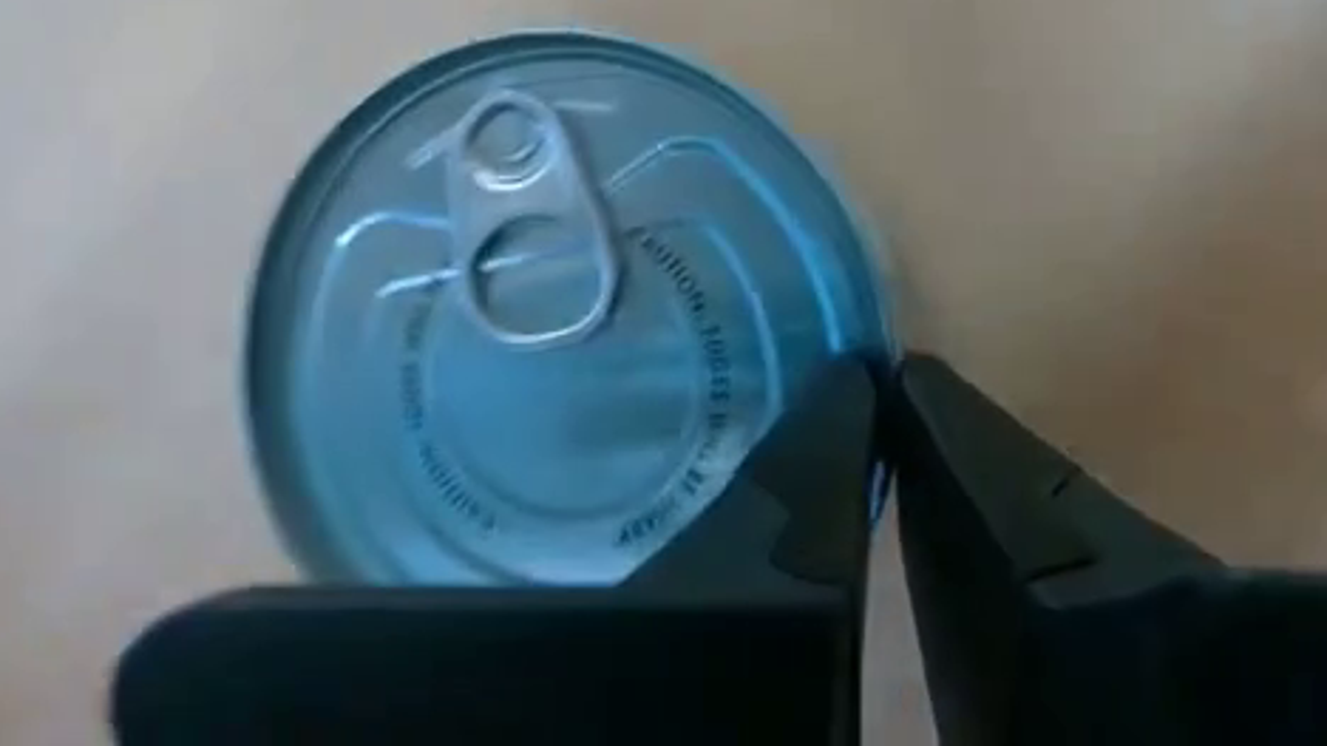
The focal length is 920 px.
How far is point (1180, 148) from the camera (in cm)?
10.9
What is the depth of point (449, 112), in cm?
11.3
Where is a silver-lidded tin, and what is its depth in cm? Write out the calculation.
Pixel: (571, 279)
Opposite edges: (279, 518), (763, 116)
Span in pixels = √((763 - 279)² + (518 - 116)²) = 629 px
Real span ≈ 8.1 cm
Distance = focal length × real span / span in pixels = 920 × 8.1 / 629 = 11.8 cm
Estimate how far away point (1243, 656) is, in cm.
3.6
